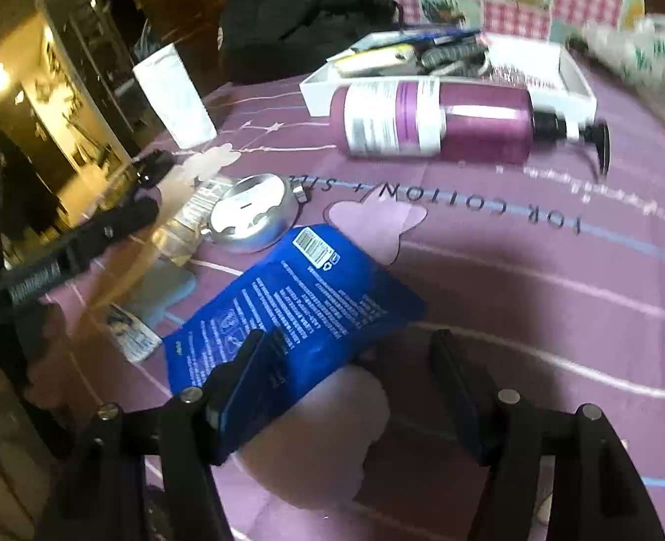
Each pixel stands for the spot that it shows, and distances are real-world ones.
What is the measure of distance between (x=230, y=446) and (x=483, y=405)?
0.227 feet

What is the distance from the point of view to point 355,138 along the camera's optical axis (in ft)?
0.598

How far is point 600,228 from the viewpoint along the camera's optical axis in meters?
0.124

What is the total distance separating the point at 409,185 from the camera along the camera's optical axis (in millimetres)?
184

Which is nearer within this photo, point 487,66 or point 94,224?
point 94,224

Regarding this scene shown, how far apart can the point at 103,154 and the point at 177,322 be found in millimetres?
3396

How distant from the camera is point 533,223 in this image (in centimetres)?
14.2

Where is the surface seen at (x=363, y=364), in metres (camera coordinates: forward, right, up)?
(0.129, 0.013, -0.041)

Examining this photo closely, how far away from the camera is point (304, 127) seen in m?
0.273

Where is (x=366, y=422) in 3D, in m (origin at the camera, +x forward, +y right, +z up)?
(0.108, 0.012, -0.059)

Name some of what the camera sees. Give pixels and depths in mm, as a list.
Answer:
- white box (571, 75): 191 mm

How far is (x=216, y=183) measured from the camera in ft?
0.808

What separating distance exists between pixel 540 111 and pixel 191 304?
0.818 ft

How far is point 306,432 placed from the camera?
0.102 metres

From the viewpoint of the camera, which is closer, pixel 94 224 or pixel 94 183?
pixel 94 224

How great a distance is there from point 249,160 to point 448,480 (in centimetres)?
27.9

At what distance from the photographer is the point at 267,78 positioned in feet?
1.345
